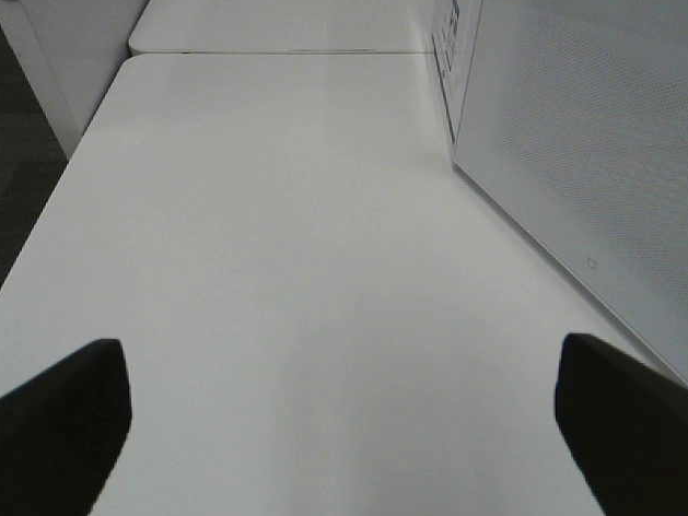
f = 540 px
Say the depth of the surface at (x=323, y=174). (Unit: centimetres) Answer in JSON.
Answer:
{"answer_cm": 52.6}
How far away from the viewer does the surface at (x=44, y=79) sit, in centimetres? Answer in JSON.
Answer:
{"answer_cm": 52.3}
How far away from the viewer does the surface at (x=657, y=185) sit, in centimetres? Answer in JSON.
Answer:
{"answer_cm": 32.2}
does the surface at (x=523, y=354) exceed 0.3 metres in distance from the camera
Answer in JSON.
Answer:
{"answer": true}
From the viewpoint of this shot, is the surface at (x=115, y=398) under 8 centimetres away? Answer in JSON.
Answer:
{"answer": false}
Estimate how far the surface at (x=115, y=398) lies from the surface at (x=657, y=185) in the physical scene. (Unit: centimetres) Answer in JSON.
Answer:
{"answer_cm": 32.1}
